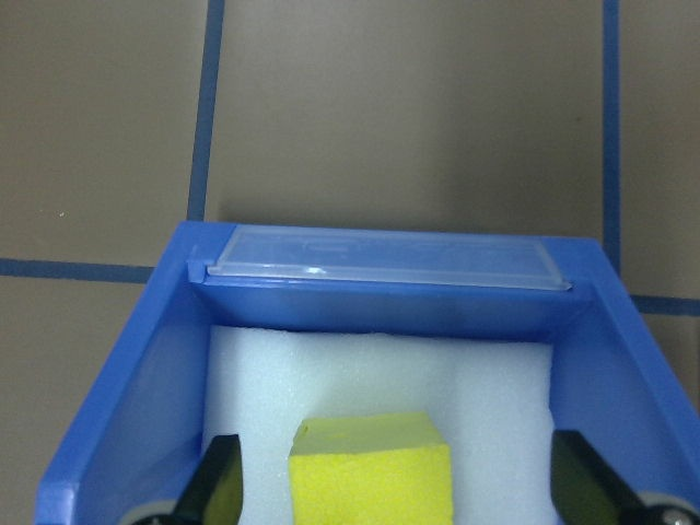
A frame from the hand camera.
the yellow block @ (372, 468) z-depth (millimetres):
185
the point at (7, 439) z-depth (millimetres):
281
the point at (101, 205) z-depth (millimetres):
297
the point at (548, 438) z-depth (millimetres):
247
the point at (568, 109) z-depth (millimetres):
302
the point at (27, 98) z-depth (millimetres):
304
